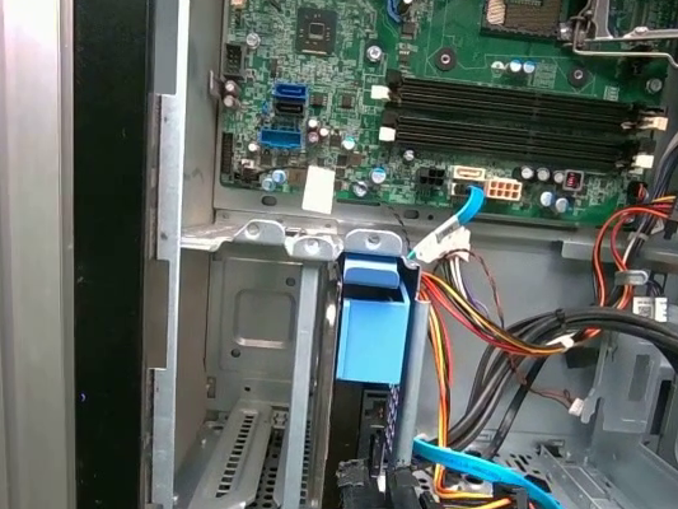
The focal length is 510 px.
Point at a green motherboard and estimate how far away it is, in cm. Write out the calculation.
Location: (368, 61)
Endpoints: (222, 76), (644, 114)
Size in the image = √((644 − 222)² + (114 − 76)²) = 424 px
True size ≈ 22.9 cm
Distance = focal length × true size / size in the image = 510 × 22.9 / 424 = 27.5 cm
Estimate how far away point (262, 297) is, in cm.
31.4
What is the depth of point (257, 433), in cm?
28.3
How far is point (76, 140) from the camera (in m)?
0.129
